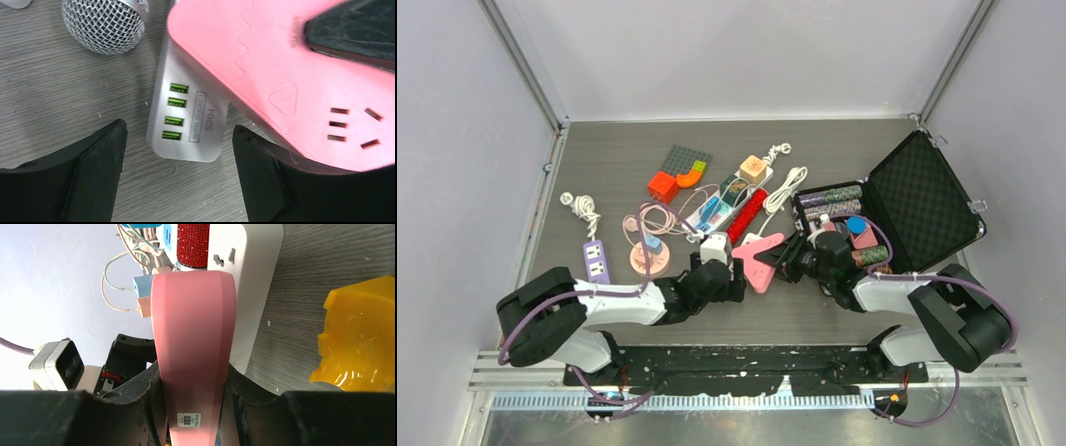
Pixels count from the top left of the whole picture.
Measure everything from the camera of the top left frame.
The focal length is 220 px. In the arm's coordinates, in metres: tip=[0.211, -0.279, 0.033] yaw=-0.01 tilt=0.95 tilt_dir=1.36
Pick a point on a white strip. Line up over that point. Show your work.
White strip: pixel (184, 151)
Going straight down, the gripper lands at: (180, 130)
Error right in the image: about 0.000 m
Error up in the image: about -0.012 m
Image right, in the arm's axes = (cos(yaw), sin(yaw)) = (cos(-0.01), sin(-0.01)) = (1.000, -0.010)
Image up, in the arm's axes = (-sin(yaw), cos(yaw)) = (0.010, 1.000)
Move = error right * image right + error up * image up = 0.000 * (1.000, -0.010) + (-0.012) * (0.010, 1.000) = (0.000, -0.012) m
Goal = tip + move = (0.211, -0.279) + (0.000, -0.012) = (0.211, -0.291) m
Distance to move = sqrt(0.000^2 + (-0.012)^2) = 0.012 m
Lined up before moving (within 0.02 m)? 0.012 < 0.02, so yes
